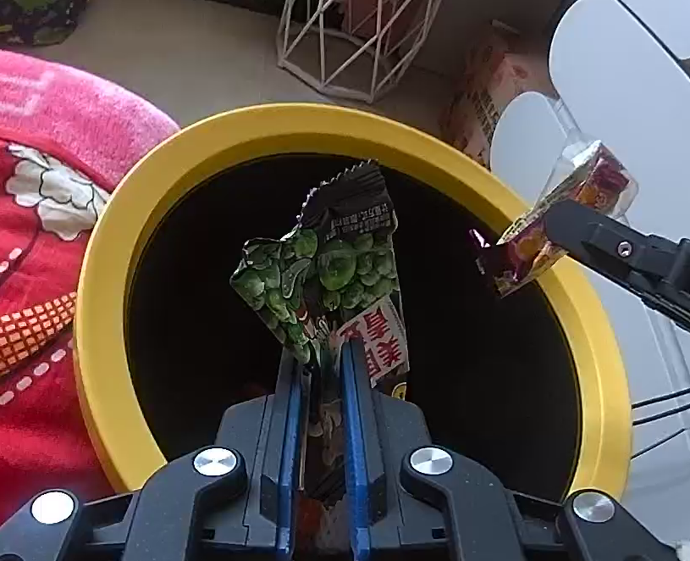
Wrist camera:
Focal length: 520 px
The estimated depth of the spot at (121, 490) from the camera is 14.1 centimeters.
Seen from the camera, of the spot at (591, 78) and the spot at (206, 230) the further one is the spot at (591, 78).
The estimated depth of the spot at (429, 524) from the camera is 7.5 centimeters.
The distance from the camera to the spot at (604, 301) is 55.7 centimeters.
